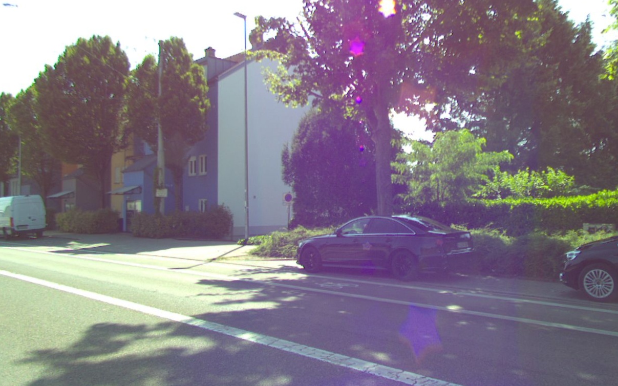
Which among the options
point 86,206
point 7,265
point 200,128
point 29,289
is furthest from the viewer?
point 86,206

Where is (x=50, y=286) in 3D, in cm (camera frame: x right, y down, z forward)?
(-502, 179, 1058)

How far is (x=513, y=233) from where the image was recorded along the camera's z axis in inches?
628

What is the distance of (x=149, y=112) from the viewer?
1198 inches

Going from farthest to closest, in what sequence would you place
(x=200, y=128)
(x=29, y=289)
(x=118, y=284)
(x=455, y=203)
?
(x=200, y=128) > (x=455, y=203) > (x=118, y=284) > (x=29, y=289)

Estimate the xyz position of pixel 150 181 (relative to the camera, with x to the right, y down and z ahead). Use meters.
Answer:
(-9.76, -0.70, 33.08)

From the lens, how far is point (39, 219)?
33.4 meters

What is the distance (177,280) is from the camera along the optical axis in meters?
11.6

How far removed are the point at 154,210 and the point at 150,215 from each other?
0.38m

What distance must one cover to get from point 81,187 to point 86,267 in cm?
2910

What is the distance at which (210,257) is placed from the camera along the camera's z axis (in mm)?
18671

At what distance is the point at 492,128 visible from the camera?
28.9 metres

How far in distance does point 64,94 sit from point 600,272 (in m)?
35.8

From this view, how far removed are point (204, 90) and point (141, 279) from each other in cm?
1934

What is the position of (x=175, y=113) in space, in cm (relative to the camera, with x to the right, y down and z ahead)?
(-693, -409, 2782)

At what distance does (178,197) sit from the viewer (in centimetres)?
3044

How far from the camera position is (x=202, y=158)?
32774mm

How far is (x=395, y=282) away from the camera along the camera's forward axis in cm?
1127

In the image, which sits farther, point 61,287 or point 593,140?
point 593,140

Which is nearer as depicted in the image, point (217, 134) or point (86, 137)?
point (217, 134)

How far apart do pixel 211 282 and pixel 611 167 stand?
31.0m

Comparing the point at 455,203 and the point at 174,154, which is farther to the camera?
the point at 174,154

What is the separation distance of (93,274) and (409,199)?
11019 mm
